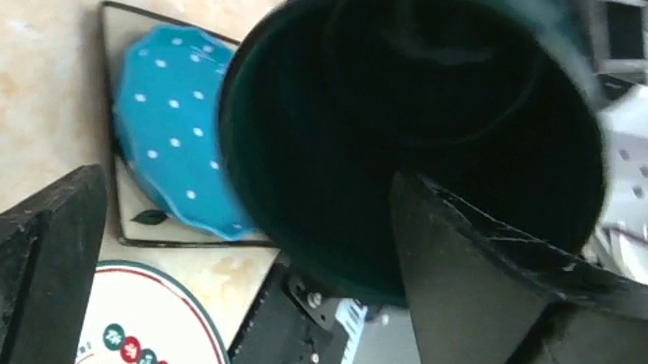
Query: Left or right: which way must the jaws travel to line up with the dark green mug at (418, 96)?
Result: right
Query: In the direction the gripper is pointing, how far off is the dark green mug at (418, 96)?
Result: ~4.5 cm
